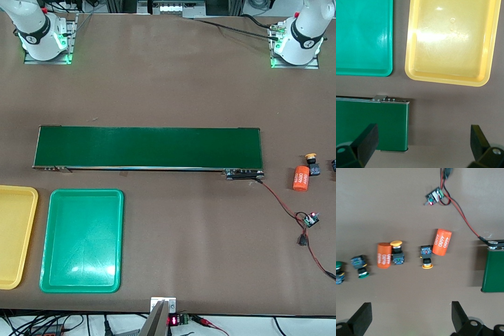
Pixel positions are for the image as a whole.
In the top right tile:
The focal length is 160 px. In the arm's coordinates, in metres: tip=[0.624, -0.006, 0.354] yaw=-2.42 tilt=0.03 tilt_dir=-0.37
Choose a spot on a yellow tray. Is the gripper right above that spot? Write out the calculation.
Yellow tray: at (451, 27)
Going straight down, the gripper lands at: (433, 80)
Gap right in the image ~ 0.060 m
Gap up in the image ~ 0.163 m
Image right, in the arm's axes = (cos(yaw), sin(yaw)) = (cos(-2.42), sin(-2.42)) = (-0.751, -0.661)
Image up, in the arm's axes = (-sin(yaw), cos(yaw)) = (0.661, -0.751)
Move = gap right * image right + gap up * image up = 0.060 * (-0.751, -0.661) + 0.163 * (0.661, -0.751) = (0.063, -0.162) m
Goal = tip + move = (0.624, -0.006) + (0.063, -0.162) = (0.687, -0.168) m
Distance to move = sqrt(0.063**2 + (-0.162)**2) = 0.174 m
Lined up (within 0.02 m)? 0.174 >= 0.02, so no
